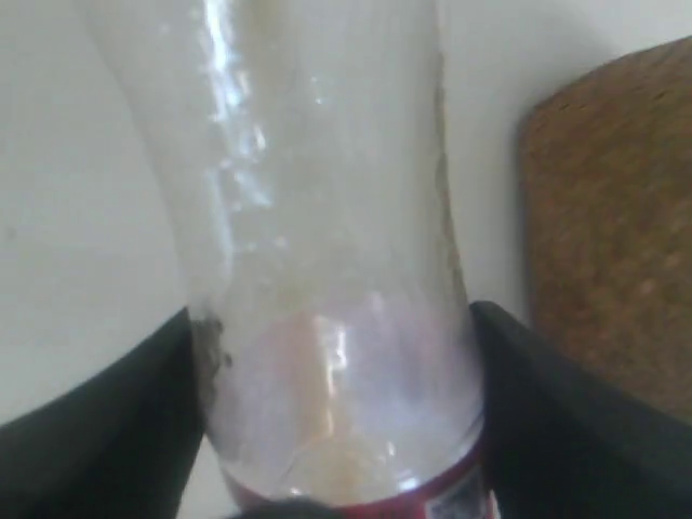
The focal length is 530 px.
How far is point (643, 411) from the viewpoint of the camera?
0.07m

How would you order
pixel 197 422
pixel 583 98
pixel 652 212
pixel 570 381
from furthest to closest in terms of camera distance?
pixel 583 98
pixel 652 212
pixel 197 422
pixel 570 381

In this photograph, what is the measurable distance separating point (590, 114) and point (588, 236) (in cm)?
5.9

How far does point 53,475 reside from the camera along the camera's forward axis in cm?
6.5

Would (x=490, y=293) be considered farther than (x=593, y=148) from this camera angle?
Yes

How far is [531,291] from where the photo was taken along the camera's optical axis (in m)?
0.30

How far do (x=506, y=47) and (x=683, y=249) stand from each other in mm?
165

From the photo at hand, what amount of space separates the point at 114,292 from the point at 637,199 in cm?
21.1

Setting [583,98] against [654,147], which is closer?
[654,147]

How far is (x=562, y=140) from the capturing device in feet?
0.87

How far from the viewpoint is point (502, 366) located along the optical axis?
106 millimetres

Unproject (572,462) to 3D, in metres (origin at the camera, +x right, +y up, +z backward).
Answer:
(0.033, -0.033, -0.077)

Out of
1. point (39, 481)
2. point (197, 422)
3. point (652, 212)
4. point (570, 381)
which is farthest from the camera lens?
point (652, 212)

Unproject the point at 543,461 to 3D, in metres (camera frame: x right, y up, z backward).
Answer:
(0.033, -0.038, -0.090)

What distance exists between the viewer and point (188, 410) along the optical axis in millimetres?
112

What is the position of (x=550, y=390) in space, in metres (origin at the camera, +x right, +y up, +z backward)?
(0.032, -0.024, -0.084)

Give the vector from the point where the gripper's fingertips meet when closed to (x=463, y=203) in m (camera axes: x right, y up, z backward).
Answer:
(0.065, 0.050, -0.180)

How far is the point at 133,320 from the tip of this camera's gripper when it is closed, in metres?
0.12

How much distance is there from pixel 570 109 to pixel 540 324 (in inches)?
4.45

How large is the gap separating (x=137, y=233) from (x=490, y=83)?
209 mm

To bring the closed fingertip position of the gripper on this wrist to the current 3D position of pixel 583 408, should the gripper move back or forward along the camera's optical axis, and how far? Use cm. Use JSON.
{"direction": "back", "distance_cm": 4.5}

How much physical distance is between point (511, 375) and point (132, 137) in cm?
16.5

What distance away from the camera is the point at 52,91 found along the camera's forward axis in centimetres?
18.9

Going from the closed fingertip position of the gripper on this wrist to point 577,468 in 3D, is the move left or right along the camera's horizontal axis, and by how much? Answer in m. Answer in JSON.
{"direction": "right", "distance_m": 0.031}

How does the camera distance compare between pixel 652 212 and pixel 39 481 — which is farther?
pixel 652 212

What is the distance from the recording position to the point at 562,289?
26.0 centimetres

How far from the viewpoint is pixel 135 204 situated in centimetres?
20.7
